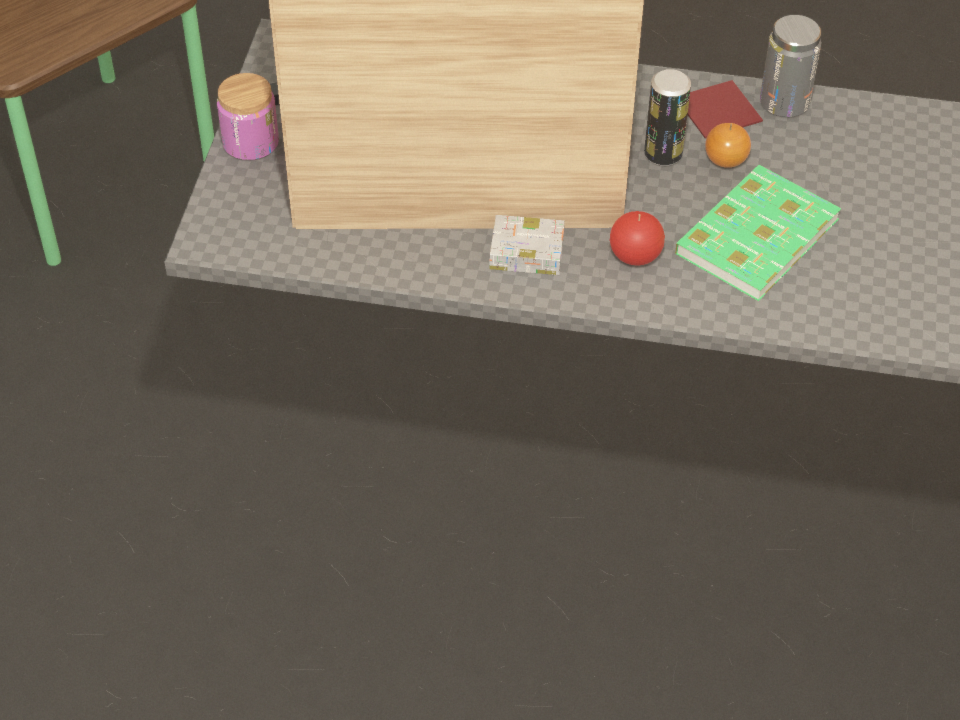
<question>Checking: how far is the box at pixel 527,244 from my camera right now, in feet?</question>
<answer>7.8</answer>
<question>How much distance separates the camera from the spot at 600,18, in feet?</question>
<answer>7.1</answer>
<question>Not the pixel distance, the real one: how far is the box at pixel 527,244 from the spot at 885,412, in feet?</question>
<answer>3.9</answer>
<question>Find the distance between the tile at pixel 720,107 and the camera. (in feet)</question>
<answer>8.4</answer>
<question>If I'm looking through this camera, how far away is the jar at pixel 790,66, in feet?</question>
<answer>8.2</answer>
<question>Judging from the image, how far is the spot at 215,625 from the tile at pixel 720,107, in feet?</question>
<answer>4.0</answer>
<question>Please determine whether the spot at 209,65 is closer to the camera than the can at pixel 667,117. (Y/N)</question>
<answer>N</answer>
